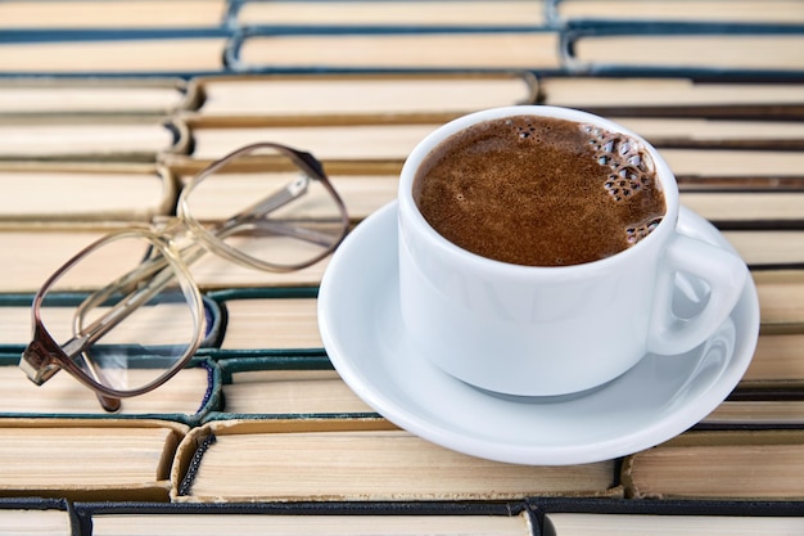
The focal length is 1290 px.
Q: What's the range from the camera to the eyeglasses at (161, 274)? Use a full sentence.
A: The camera sees the eyeglasses at (161, 274) at a depth of 45.9 centimeters.
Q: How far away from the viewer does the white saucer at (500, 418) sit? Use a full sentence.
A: The z-distance from the camera to the white saucer at (500, 418) is 38.5 centimeters.
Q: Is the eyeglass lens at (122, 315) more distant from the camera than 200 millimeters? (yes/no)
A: Yes
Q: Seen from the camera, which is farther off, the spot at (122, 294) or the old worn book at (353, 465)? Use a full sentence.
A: Between the spot at (122, 294) and the old worn book at (353, 465), the one lying at greater depth is the spot at (122, 294).
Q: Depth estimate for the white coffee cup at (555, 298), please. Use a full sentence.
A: Seen from the camera, the white coffee cup at (555, 298) lies at a depth of 36.2 centimeters.
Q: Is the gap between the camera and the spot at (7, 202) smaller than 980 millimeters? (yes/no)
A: Yes
